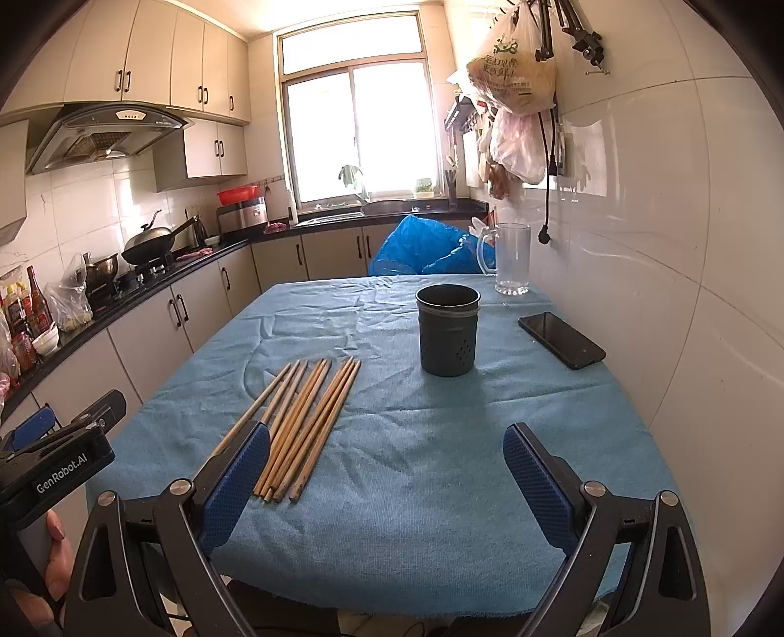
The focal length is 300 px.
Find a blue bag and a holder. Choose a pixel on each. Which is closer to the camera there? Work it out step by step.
Blue bag: at (420, 247), depth: about 99.3 cm
Holder: at (449, 330), depth: about 35.3 cm
Comparison: 35.3 < 99.3
Closer to the camera: holder
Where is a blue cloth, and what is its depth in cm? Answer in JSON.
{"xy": [416, 464], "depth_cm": 26.5}
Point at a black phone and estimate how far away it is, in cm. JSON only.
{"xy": [561, 339], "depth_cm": 41.9}
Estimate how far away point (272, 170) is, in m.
1.940
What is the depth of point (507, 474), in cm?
23.9
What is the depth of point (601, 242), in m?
0.495
